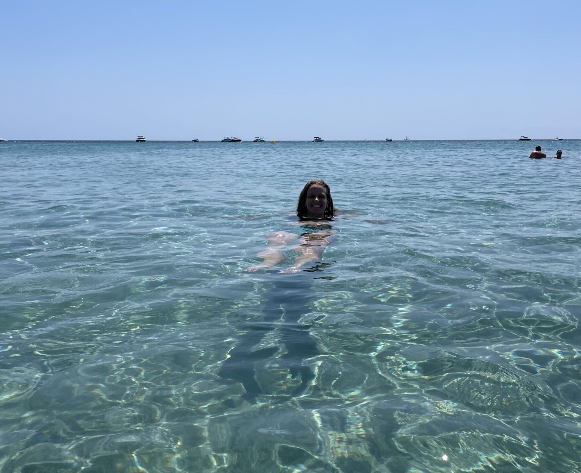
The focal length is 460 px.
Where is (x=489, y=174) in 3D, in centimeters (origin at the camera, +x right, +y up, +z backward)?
(856, 266, -1959)

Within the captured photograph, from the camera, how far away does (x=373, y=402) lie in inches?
111

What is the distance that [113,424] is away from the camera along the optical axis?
2.63 metres

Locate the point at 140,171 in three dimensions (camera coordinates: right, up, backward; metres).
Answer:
(-7.38, 3.20, -22.57)

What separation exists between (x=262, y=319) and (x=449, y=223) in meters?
5.64

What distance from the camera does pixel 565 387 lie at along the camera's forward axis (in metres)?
2.97

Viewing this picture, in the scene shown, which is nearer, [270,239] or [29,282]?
[29,282]

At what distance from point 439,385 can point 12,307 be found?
3.83m

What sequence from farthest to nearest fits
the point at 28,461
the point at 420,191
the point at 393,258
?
the point at 420,191 > the point at 393,258 > the point at 28,461

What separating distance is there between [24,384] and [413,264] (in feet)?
14.3

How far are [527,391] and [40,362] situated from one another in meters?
3.33

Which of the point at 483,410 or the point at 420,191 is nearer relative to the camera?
the point at 483,410

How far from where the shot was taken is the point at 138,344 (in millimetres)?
3612

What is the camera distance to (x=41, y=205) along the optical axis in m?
10.6

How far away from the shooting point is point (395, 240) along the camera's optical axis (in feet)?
23.3

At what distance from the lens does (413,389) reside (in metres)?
2.95

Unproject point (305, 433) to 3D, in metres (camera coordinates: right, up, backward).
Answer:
(0.08, -1.09, -2.54)

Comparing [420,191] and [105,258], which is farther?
[420,191]

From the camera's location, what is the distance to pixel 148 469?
91.0 inches

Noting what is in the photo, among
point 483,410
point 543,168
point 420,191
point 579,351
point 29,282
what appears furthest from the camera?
point 543,168

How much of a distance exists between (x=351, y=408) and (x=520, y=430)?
95 cm

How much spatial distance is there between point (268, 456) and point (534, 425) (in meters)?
1.52

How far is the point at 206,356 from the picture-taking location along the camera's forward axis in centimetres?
339
